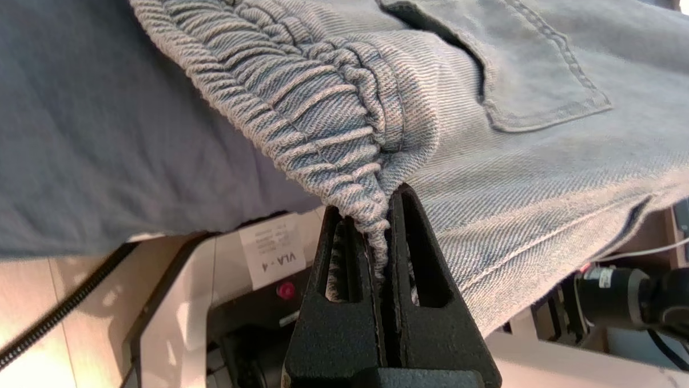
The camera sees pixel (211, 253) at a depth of 463 millimetres.
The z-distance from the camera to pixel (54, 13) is 170 millimetres.
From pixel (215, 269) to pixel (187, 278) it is 35 millimetres.
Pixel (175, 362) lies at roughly 469 millimetres from the camera.
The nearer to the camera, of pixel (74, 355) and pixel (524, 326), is pixel (524, 326).
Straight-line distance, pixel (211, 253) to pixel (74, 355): 313 millimetres.
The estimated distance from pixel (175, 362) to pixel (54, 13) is 433 millimetres.
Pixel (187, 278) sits 448 millimetres from the camera.
